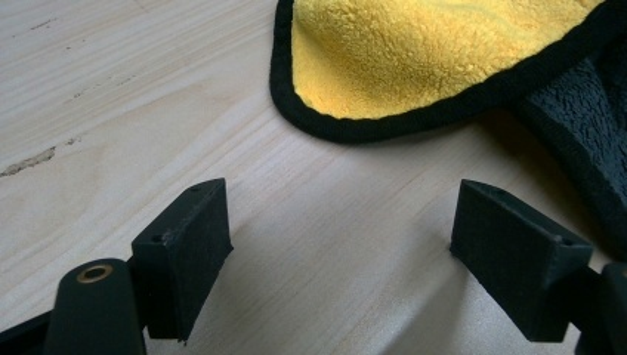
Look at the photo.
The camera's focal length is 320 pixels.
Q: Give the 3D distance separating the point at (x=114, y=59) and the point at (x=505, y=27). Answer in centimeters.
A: About 16.4 cm, straight-line.
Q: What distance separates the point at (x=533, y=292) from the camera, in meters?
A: Estimated at 0.066 m.
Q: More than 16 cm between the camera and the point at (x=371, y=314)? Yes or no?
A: no
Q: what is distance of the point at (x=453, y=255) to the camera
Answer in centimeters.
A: About 10.6 cm from the camera.
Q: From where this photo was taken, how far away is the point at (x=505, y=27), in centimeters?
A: 10.6 cm from the camera.
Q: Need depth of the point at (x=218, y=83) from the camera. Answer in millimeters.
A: Its depth is about 143 mm.
